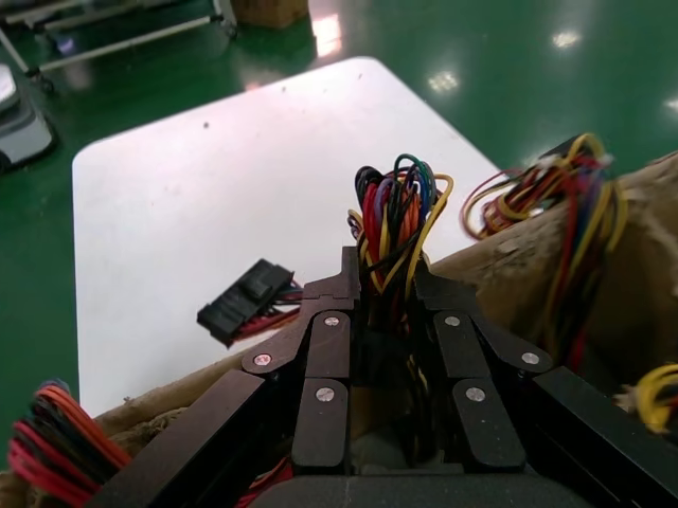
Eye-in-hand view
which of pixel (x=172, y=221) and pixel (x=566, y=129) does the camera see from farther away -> Pixel (x=566, y=129).
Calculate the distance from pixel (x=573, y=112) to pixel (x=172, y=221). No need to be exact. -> About 157 centimetres.
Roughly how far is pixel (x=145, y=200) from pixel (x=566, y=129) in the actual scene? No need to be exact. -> About 149 centimetres.
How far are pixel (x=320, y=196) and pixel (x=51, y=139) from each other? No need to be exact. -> About 196 centimetres.
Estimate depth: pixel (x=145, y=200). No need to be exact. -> About 68 centimetres.
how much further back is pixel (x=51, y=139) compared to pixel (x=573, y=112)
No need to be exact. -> About 41 centimetres.
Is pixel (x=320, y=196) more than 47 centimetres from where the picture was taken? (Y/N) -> Y.
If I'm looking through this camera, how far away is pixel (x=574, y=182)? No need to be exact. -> About 21 centimetres.
